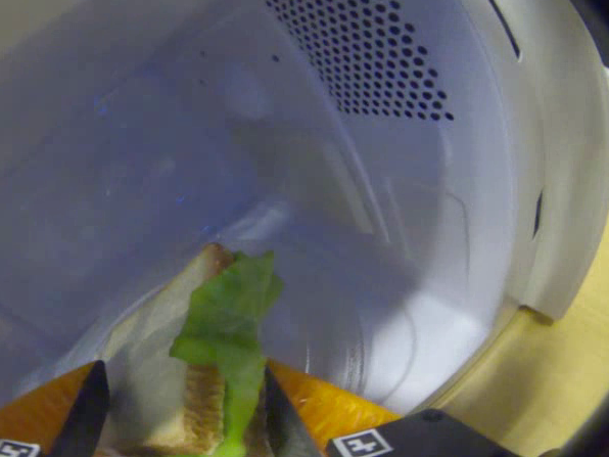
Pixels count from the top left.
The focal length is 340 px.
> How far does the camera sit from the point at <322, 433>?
3.0 in
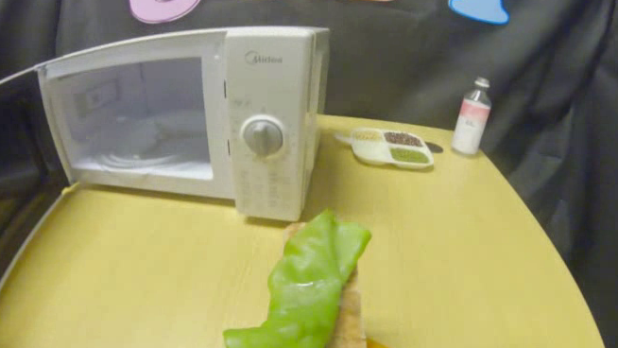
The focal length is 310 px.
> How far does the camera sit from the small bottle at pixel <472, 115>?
22.3 in
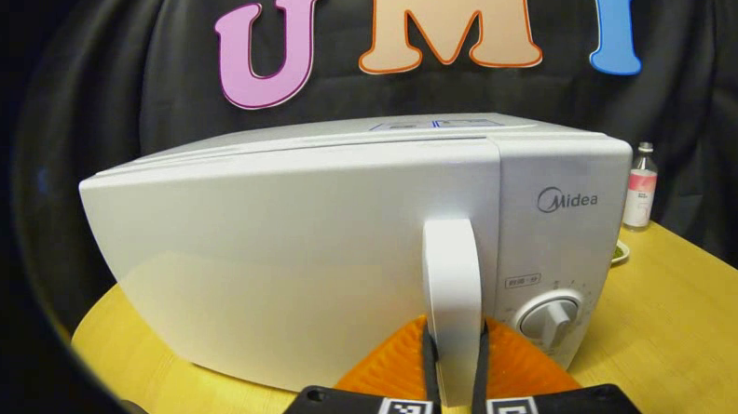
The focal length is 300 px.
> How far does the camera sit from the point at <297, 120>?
22.4 in
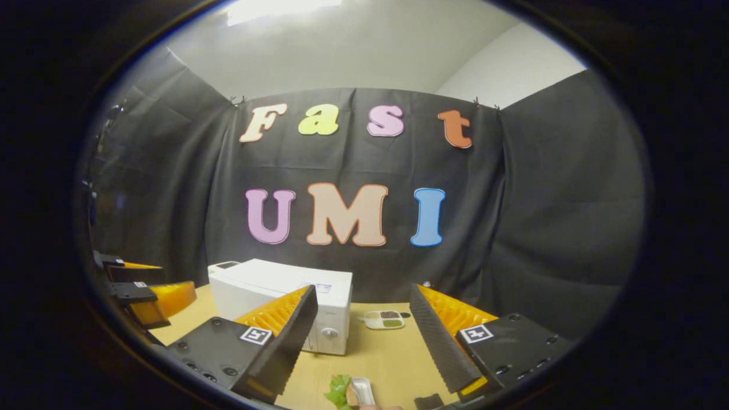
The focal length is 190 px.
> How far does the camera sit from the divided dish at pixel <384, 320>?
25.9 in
